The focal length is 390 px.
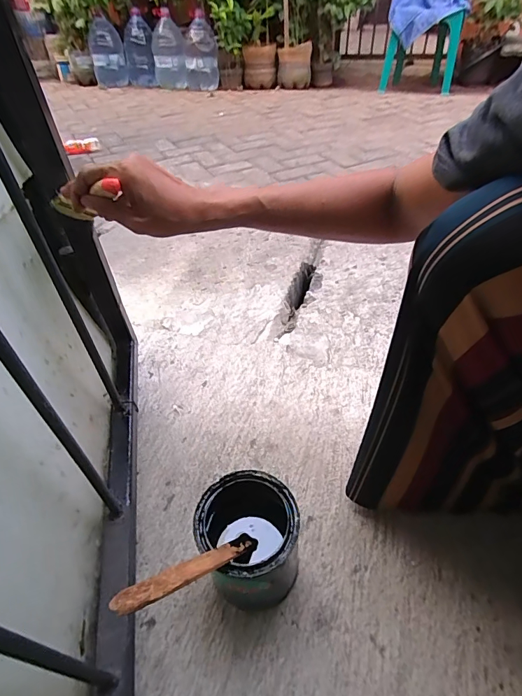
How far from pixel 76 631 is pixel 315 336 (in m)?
0.582

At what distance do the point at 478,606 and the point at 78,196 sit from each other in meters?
0.610

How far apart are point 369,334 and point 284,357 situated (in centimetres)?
18.1

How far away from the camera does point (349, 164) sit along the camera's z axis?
71.26 inches

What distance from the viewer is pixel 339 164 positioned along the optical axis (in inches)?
71.36

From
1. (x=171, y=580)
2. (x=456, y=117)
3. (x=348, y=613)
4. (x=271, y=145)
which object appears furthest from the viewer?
(x=456, y=117)

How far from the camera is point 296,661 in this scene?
1.323ft

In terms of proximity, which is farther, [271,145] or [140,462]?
[271,145]

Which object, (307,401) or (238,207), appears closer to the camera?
(238,207)

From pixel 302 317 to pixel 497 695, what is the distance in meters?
0.622

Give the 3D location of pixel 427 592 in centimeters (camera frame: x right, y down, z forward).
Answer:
(19.1, 28.1, 44.4)

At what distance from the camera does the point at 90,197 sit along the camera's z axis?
0.382 meters

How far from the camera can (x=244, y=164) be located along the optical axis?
1.852 metres

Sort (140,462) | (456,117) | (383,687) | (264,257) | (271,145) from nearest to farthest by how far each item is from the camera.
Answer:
(383,687), (140,462), (264,257), (271,145), (456,117)

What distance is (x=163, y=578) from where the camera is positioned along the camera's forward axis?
0.279 m

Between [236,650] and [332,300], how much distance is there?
64.8 centimetres

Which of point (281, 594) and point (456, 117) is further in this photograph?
point (456, 117)

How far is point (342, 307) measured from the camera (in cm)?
84.2

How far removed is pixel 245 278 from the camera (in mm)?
919

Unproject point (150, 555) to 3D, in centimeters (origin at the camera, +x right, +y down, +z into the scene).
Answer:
(-13.9, 26.2, 48.7)

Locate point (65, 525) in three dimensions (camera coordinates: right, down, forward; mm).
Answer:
(-196, 178, 387)

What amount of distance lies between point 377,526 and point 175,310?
0.576 m

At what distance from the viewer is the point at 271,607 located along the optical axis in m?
0.438
